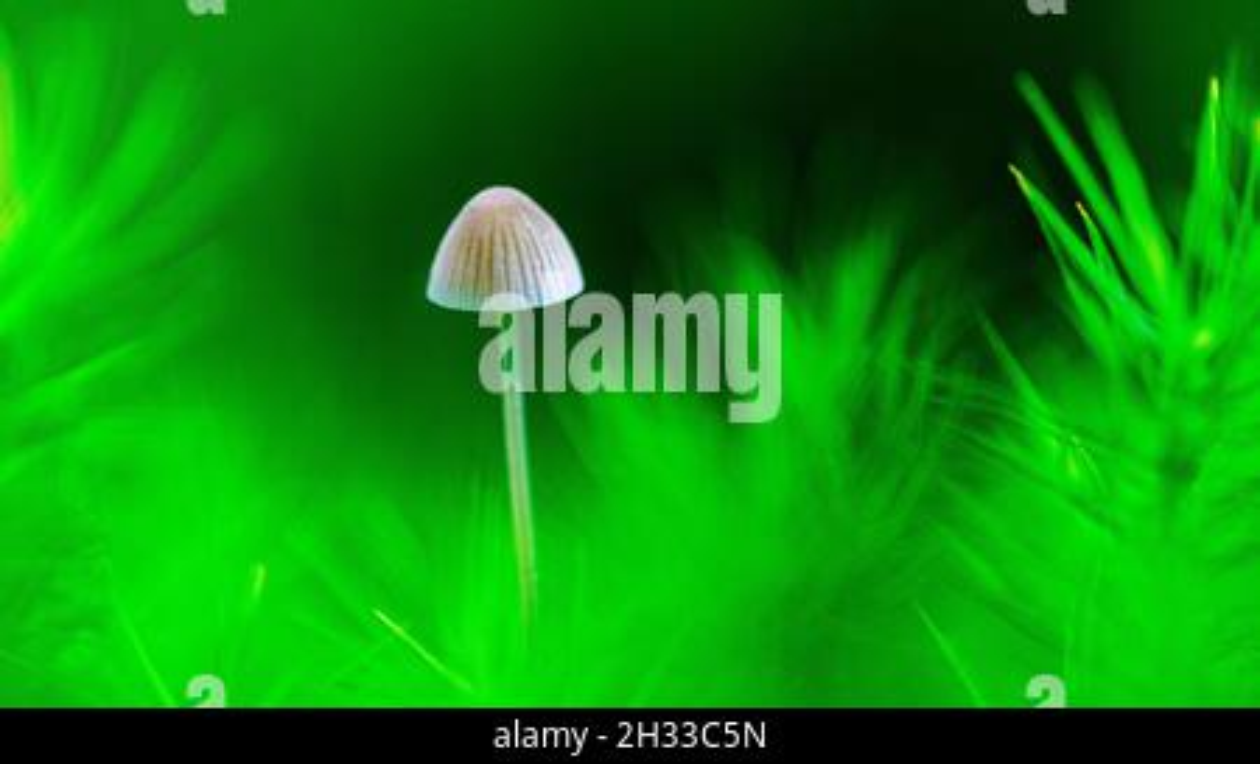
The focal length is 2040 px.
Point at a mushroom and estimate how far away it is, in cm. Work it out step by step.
Position in the image: (519, 278)
Opposite edges: (497, 188), (530, 619)
Span in the image = sqrt((530 - 497)**2 + (619 - 188)**2) = 432 px
True span ~ 3.9 cm
Distance = focal length * true span / span in the image = 2040 * 3.9 / 432 = 18.4 cm
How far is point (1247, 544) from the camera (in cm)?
19.4
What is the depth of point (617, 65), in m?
0.193
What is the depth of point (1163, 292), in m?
0.191
